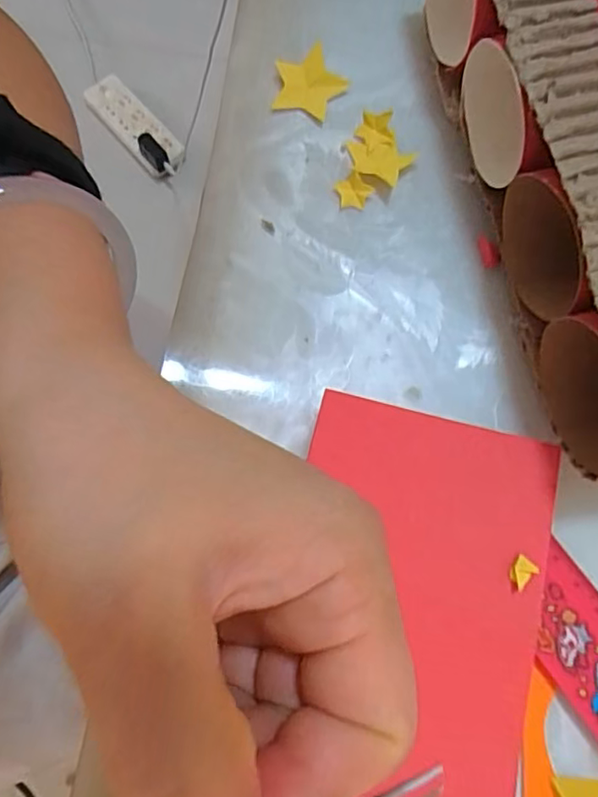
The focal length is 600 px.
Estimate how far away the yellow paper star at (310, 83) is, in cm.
26.5
